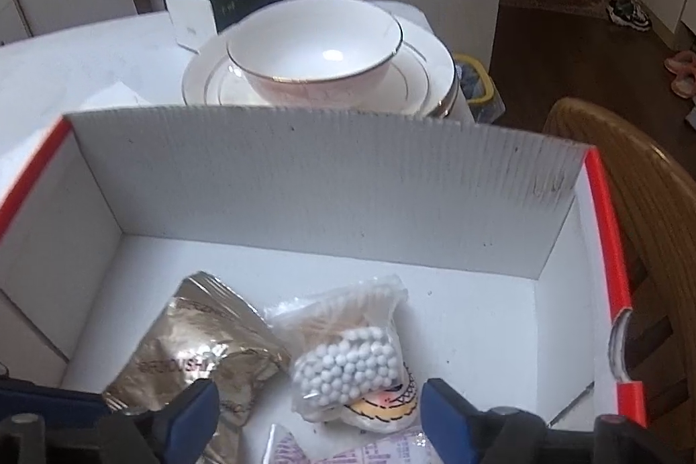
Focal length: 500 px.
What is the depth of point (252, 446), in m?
0.24
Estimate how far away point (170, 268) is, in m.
0.31
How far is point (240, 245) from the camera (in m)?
0.32
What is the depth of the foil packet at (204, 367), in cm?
25.4
